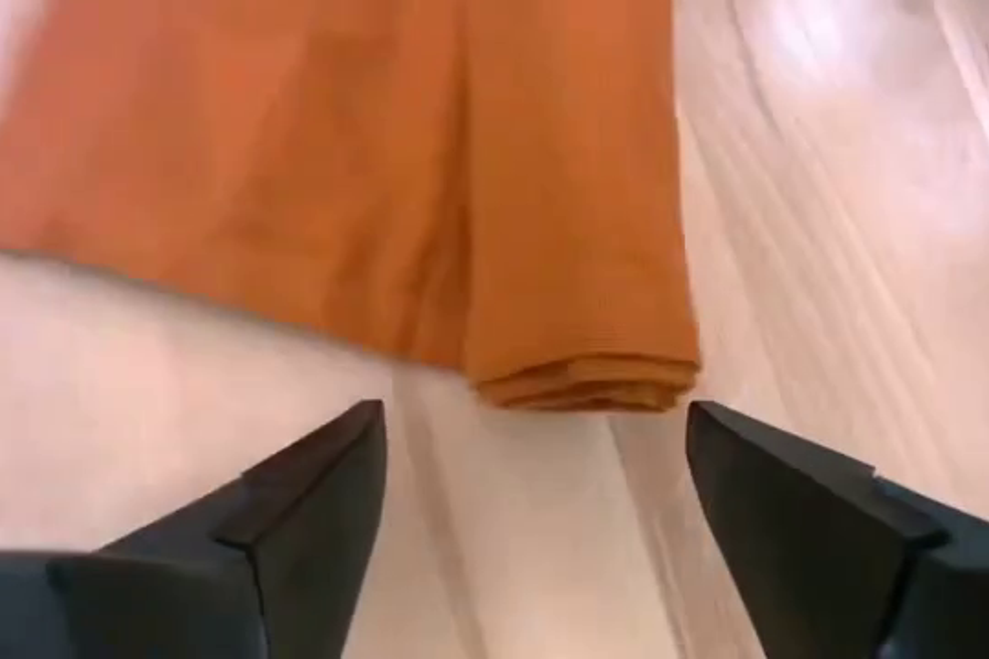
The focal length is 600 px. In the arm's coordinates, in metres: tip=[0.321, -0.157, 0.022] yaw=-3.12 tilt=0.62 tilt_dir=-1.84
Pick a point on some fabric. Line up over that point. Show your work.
Fabric: at (376, 171)
Spot straight below the gripper: (506, 448)
Offset right in the image ≈ -0.033 m
Offset up in the image ≈ 0.065 m
Image right, in the arm's axes = (cos(yaw), sin(yaw)) = (cos(-3.12), sin(-3.12)) = (-1.000, -0.022)
Image up, in the arm's axes = (-sin(yaw), cos(yaw)) = (0.022, -1.000)
Move = offset right × image right + offset up × image up = -0.033 × (-1.000, -0.022) + 0.065 × (0.022, -1.000) = (0.034, -0.064) m
Target = tip + move = (0.321, -0.157) + (0.034, -0.064) = (0.355, -0.221) m
Length of the move = √(0.034² + (-0.064)²) = 0.072 m
Lined up already (within 0.02 m)? 0.072 ≥ 0.02, so no
